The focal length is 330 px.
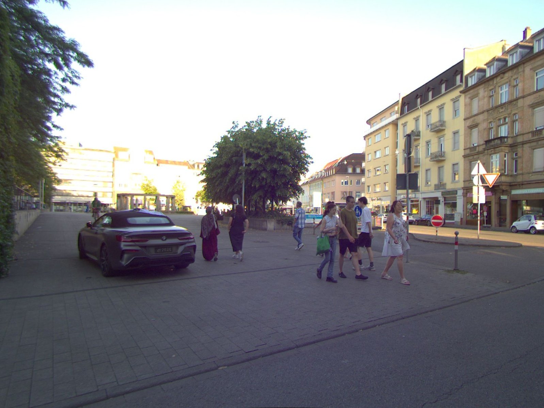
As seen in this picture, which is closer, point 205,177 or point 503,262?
point 503,262

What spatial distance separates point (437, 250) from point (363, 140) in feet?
199

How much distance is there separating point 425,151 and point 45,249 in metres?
48.8

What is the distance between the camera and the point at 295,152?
2112cm

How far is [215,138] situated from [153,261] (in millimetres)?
22082

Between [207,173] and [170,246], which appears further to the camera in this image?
[207,173]

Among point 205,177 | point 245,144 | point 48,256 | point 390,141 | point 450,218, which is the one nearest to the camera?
point 48,256

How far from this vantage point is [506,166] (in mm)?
33666

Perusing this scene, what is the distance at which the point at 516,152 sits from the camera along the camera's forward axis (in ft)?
107

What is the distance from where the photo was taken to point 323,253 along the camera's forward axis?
7.29m

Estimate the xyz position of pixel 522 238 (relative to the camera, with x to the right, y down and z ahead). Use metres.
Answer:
(13.41, 1.78, 17.37)

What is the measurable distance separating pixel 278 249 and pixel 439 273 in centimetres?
528

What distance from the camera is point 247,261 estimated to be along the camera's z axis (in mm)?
9096

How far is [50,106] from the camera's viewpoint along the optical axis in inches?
534

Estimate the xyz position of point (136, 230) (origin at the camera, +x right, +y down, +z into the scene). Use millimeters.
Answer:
(-2786, 514, 7016)

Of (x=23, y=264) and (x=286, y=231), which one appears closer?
(x=23, y=264)

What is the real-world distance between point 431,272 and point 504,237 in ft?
44.7

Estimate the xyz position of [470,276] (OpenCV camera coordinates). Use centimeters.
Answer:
(449, 157, 739)

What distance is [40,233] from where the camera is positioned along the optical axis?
14.2 m

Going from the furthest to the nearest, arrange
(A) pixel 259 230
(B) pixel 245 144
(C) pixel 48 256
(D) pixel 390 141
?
1. (D) pixel 390 141
2. (B) pixel 245 144
3. (A) pixel 259 230
4. (C) pixel 48 256

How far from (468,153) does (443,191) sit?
614 centimetres

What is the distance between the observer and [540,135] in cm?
2998

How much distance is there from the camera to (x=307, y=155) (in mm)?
21380
